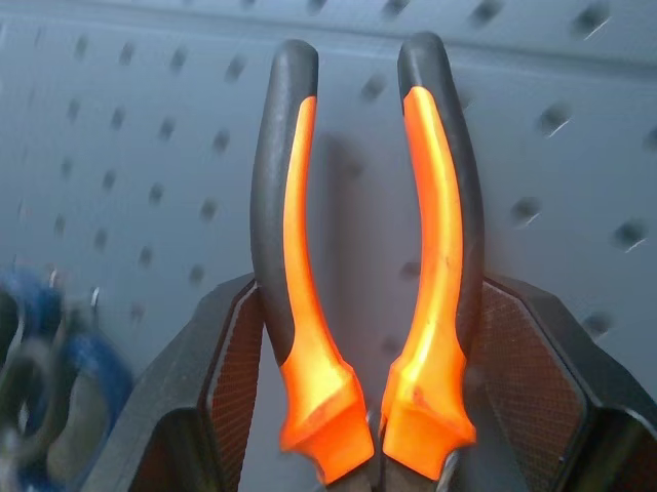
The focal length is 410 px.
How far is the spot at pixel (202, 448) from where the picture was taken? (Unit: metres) Approximately 0.060 m.
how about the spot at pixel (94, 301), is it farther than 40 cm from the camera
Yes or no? No.
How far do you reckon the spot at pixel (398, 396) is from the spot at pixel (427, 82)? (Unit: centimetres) Approximately 6.6 cm.
